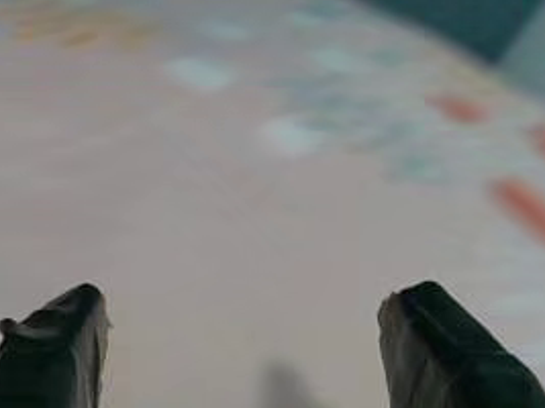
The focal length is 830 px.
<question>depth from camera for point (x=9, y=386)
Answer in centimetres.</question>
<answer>7.7 centimetres.</answer>
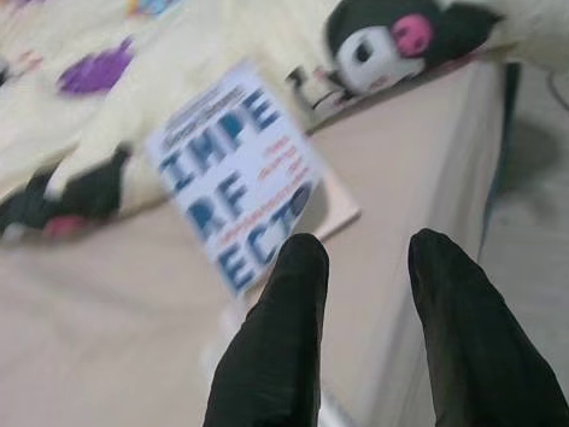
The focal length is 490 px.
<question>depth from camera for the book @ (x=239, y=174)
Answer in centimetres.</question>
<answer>50.0 centimetres.</answer>
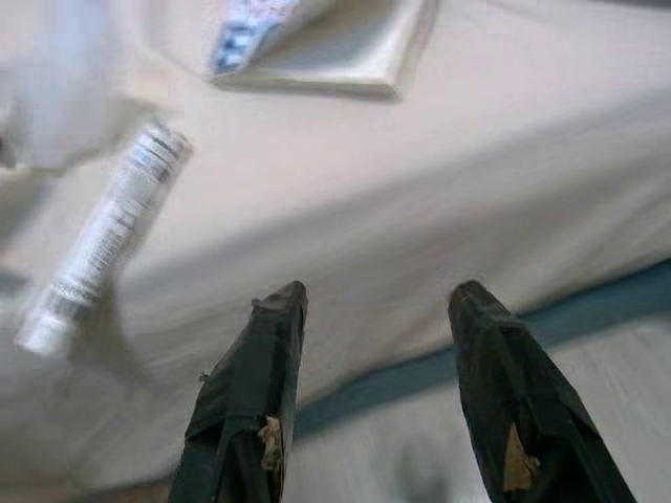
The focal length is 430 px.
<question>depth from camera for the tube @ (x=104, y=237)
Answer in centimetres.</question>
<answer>22.2 centimetres.</answer>
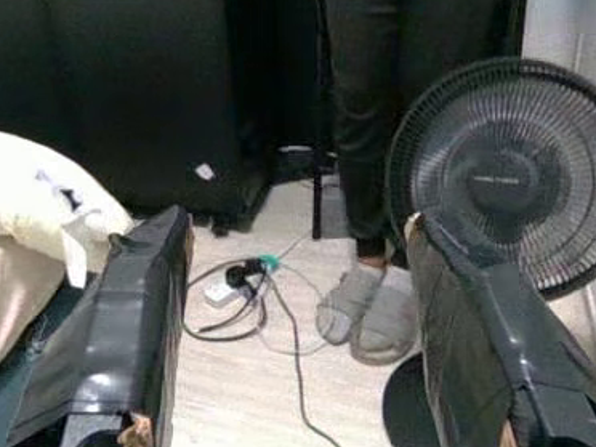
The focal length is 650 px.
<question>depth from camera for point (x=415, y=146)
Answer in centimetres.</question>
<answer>97.9 centimetres.</answer>
